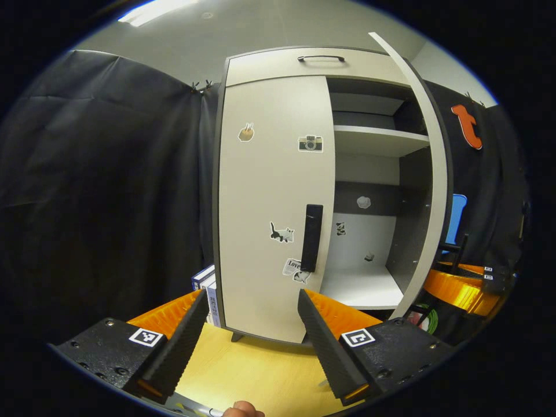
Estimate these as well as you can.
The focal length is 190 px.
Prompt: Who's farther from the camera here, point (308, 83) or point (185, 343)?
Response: point (308, 83)

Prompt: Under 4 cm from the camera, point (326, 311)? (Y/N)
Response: N

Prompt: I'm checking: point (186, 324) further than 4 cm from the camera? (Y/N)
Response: Y

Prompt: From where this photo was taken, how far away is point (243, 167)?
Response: ~37.8 cm

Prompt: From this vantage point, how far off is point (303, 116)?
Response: ~33.0 cm

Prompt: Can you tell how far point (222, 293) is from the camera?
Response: ~44.2 cm

